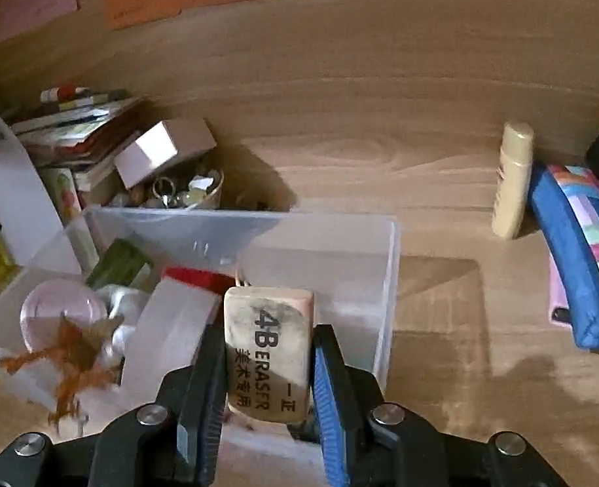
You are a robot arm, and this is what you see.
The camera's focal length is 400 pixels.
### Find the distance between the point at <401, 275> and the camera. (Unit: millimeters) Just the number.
320

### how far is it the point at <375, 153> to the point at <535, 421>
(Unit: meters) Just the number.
0.267

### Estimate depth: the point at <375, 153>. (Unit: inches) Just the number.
14.6

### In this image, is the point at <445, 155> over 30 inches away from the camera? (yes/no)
no

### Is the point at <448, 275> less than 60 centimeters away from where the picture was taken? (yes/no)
yes

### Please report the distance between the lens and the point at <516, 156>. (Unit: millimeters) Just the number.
285

